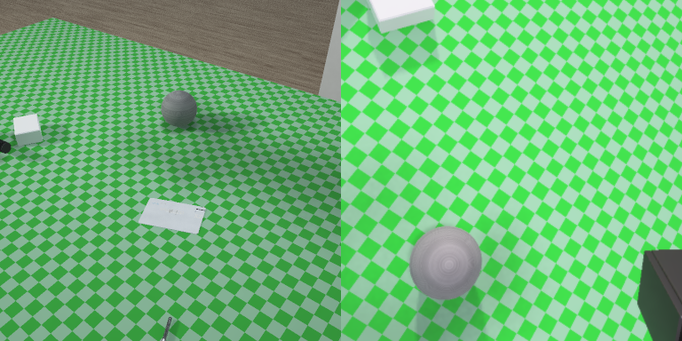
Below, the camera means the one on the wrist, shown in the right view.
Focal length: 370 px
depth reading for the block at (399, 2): 39.0 cm
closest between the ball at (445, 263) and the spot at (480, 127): the ball at (445, 263)
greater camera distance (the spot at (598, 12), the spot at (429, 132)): the spot at (598, 12)
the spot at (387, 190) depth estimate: 38.2 cm
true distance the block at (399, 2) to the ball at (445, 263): 27.3 cm
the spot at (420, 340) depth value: 36.7 cm
